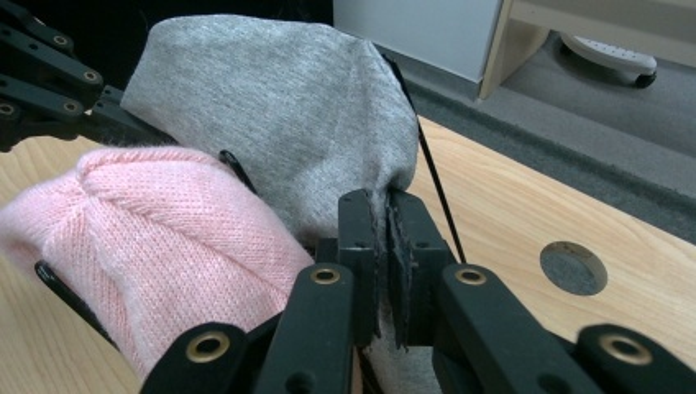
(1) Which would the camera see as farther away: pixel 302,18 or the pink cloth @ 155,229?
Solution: pixel 302,18
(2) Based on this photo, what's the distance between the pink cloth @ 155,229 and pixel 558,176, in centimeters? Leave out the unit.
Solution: 126.3
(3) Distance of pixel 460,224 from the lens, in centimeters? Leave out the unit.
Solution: 32.0
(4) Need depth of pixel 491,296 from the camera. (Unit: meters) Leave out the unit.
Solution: 0.063
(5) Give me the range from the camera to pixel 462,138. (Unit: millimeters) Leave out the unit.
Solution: 394
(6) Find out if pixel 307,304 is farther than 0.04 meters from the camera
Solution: Yes
